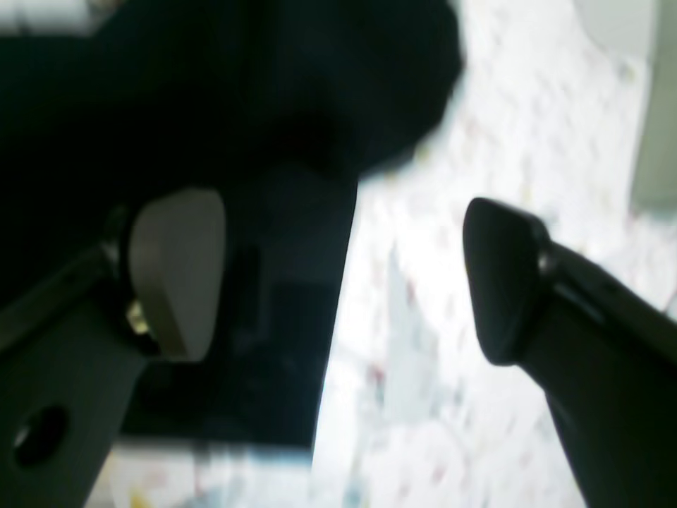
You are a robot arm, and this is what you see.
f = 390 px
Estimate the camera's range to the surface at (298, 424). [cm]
23.4 centimetres.

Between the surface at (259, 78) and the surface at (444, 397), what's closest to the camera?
The surface at (259, 78).

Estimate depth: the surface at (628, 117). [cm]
26.3 centimetres.

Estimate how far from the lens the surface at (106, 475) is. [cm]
21.6 centimetres.

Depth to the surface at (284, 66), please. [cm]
18.1 centimetres.

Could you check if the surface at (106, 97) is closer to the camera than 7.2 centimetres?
No.

